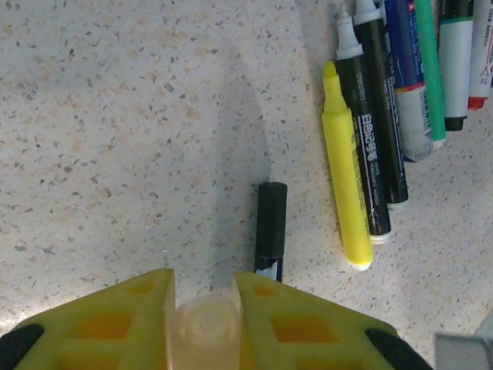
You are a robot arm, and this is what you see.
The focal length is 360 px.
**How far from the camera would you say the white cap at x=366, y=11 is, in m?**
0.186

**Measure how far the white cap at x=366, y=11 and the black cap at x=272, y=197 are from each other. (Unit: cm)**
10.9

